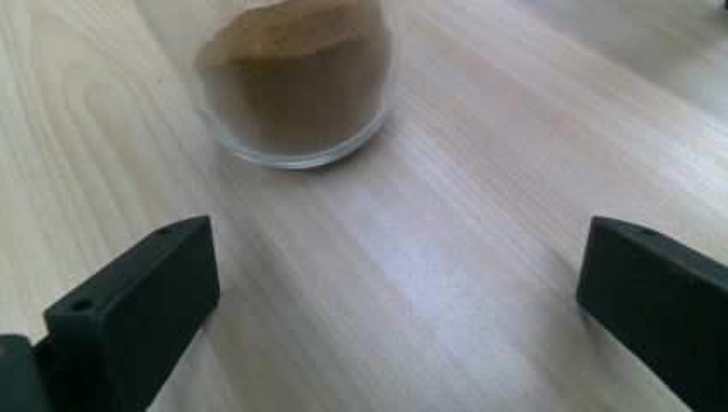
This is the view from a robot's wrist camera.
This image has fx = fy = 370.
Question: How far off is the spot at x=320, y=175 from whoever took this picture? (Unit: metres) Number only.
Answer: 0.126

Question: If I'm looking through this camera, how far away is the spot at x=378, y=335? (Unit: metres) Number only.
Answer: 0.102

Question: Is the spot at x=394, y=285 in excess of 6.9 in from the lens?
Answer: no

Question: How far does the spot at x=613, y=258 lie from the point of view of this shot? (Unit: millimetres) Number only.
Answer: 78

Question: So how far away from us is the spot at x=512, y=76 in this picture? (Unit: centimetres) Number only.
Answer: 14.7

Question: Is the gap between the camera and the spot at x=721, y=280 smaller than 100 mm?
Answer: yes

